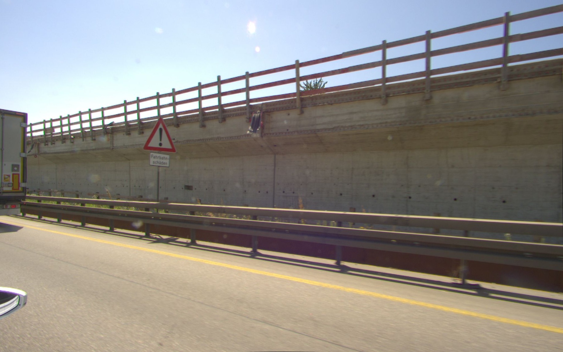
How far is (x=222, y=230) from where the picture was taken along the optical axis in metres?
6.47

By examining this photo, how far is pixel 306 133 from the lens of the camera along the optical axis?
954cm

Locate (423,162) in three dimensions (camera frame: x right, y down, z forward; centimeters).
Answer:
(427, -55, 869)

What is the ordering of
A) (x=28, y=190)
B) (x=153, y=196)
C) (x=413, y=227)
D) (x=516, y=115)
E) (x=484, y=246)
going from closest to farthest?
(x=413, y=227), (x=516, y=115), (x=484, y=246), (x=28, y=190), (x=153, y=196)

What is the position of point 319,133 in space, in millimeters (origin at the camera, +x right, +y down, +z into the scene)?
(1212, -1484, 9281)

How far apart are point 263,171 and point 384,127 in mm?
5182

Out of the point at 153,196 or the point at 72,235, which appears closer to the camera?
the point at 72,235

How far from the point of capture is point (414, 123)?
7851mm

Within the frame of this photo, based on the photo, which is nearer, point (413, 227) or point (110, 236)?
point (413, 227)

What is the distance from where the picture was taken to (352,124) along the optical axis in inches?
343

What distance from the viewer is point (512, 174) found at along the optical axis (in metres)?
7.60

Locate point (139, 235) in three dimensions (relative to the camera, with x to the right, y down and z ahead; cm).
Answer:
(-415, 151, 838)

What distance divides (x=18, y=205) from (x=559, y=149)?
1643cm

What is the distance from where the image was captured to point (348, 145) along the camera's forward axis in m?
9.50

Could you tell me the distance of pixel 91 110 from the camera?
1650 centimetres

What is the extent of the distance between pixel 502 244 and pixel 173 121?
12528mm

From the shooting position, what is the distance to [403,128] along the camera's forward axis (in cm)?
803

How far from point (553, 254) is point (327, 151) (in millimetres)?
6617

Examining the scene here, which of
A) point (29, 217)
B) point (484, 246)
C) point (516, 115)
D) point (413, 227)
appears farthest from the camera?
point (29, 217)

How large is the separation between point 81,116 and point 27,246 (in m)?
13.0

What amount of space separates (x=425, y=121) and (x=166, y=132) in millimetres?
7421

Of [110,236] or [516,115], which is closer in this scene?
[516,115]

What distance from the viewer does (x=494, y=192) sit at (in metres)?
7.82
